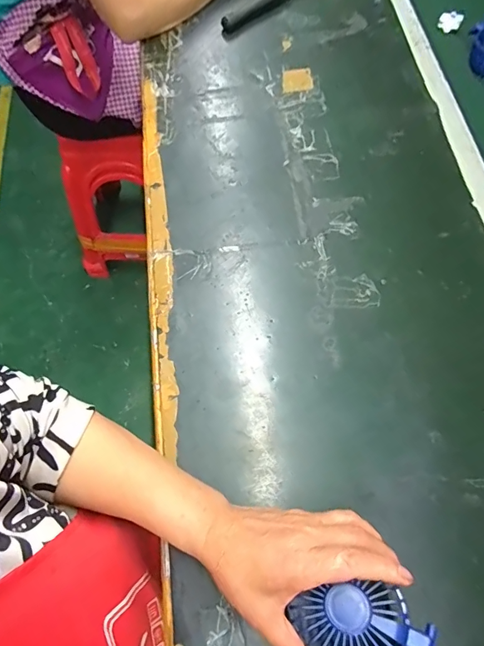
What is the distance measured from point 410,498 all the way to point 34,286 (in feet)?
4.05

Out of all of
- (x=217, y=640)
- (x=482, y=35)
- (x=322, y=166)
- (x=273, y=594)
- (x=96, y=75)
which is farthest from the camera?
(x=96, y=75)

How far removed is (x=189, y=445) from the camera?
39.7 cm

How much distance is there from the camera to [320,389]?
42.9 cm

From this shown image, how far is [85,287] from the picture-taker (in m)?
1.25

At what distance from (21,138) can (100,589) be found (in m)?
1.68

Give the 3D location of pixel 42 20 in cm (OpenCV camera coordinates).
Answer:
(-34.7, -51.7, 71.8)

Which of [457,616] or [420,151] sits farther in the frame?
[420,151]

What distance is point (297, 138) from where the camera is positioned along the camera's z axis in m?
0.58

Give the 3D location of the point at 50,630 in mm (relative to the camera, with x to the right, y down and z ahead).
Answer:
(-114, 183, 212)

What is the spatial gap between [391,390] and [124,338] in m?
0.92

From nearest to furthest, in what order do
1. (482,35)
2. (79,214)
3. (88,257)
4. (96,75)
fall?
(482,35) → (96,75) → (79,214) → (88,257)

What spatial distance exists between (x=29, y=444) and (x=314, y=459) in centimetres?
26.2

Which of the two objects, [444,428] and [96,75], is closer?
[444,428]

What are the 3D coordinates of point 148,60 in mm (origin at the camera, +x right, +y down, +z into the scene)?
(-147, -398, 648)

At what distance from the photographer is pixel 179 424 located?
40.7 cm

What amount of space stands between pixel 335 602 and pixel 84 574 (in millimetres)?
187

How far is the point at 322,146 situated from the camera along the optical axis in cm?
57.2

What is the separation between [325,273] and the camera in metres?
0.49

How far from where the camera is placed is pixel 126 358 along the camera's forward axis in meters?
1.17

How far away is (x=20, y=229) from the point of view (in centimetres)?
137.4

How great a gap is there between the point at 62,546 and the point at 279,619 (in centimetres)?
17.2
